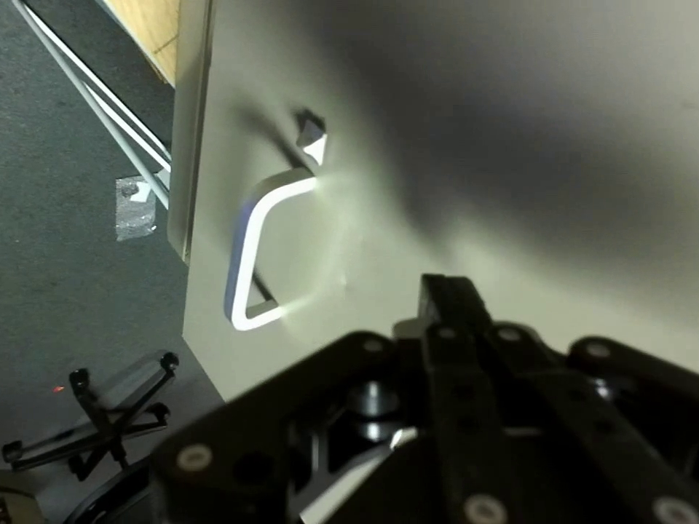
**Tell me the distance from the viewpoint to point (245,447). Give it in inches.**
3.5 in

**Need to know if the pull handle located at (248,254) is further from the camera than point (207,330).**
Nope

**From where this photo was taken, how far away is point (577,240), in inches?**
6.2 in

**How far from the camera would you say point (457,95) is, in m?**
0.172 m

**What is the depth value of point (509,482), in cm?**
7.4 cm

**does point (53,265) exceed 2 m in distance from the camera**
Nope

